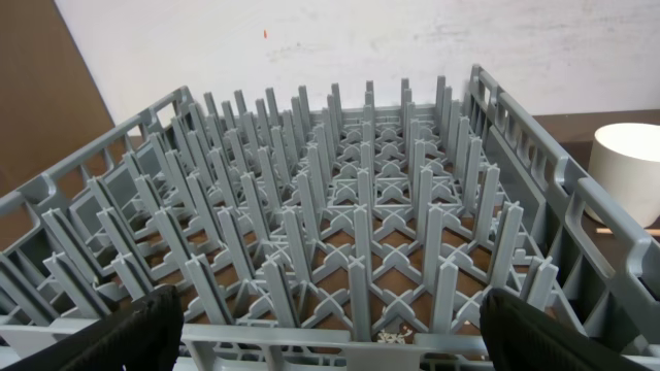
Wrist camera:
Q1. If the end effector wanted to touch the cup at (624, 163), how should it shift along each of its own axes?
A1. Right: 250 millimetres; down: 35 millimetres; forward: 193 millimetres.

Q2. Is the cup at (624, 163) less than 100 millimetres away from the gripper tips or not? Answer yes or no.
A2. No.

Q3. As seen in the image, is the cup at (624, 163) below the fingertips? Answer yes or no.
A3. No.

